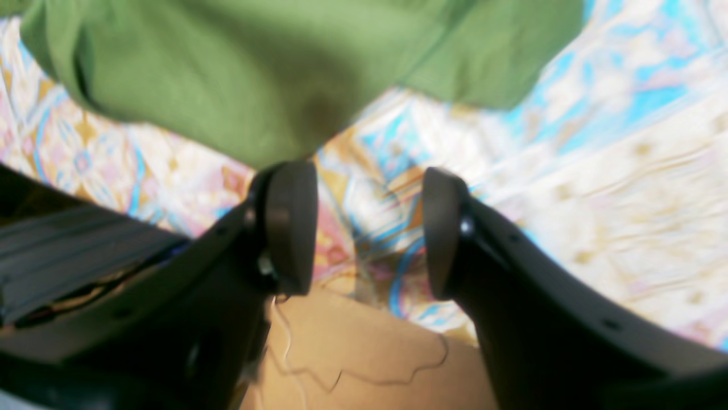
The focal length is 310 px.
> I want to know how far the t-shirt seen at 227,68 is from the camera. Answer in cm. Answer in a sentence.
From the lens, the t-shirt seen at 227,68 is about 15.4 cm away.
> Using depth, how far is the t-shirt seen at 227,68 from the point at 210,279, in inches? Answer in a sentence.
As the crow flies, the t-shirt seen at 227,68 to the point at 210,279 is 4.9 in.
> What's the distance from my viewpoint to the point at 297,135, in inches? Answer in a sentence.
Measured from the camera, the point at 297,135 is 6.2 in away.
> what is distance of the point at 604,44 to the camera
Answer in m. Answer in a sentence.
Along the camera's viewing axis, the point at 604,44 is 0.124 m out.
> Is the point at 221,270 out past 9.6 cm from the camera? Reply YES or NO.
NO.
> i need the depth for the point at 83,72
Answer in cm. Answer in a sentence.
The point at 83,72 is at a depth of 15.8 cm.
